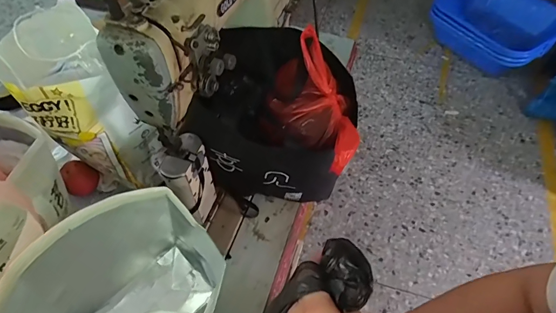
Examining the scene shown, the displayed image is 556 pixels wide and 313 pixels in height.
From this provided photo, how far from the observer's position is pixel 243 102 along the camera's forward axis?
66.6 centimetres

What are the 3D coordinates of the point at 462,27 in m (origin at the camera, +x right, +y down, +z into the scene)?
(1.179, -0.825, 2.412)

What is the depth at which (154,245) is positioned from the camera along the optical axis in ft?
2.11

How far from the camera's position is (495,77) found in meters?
2.22

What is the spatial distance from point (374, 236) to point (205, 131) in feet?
3.74

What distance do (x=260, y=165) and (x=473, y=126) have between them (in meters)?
1.74

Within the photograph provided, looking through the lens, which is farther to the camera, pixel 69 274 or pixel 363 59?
pixel 363 59

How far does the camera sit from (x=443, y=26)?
2388mm

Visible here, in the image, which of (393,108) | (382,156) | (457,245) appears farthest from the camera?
(393,108)

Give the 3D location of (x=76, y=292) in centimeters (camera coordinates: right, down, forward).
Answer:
(-31.2, 21.1, 58.5)

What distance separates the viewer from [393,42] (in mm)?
2331

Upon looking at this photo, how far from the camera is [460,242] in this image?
154.9cm

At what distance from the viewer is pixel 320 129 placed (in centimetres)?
59.6

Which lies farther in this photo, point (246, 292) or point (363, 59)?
point (363, 59)

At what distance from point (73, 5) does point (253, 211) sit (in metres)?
0.47

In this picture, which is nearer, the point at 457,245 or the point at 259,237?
the point at 259,237

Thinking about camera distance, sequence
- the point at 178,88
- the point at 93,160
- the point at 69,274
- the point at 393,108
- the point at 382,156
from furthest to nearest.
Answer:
the point at 393,108 > the point at 382,156 > the point at 93,160 > the point at 69,274 > the point at 178,88

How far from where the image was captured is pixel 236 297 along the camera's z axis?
62.1cm

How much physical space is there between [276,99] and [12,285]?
0.43m

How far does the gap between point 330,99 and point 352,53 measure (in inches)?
19.47

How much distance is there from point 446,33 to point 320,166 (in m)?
2.18

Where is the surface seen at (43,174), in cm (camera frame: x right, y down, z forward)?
(-30.1, 2.3, 48.6)

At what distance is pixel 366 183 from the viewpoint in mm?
1696
